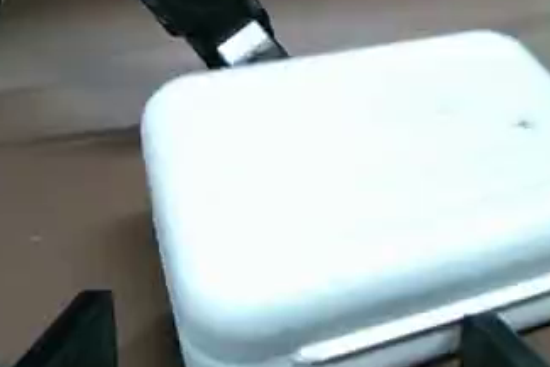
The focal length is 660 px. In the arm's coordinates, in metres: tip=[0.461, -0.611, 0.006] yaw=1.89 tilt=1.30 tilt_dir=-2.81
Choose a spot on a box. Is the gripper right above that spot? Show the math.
Box: at (388, 193)
Where the gripper would land: (296, 305)
Offset right in the image ≈ 0.022 m
Offset up in the image ≈ -0.004 m
Image right, in the arm's axes = (cos(yaw), sin(yaw)) = (cos(1.89), sin(1.89)) = (-0.314, 0.949)
Image up, in the arm's axes = (-sin(yaw), cos(yaw)) = (-0.949, -0.314)
Move = offset right × image right + offset up × image up = 0.022 × (-0.314, 0.949) + (-0.004) × (-0.949, -0.314) = (-0.003, 0.022) m
Target = tip + move = (0.461, -0.611) + (-0.003, 0.022) = (0.458, -0.589) m
Distance to move = √((-0.003)² + 0.022²) = 0.022 m
Lined up (within 0.02 m)? 0.022 ≥ 0.02, so no
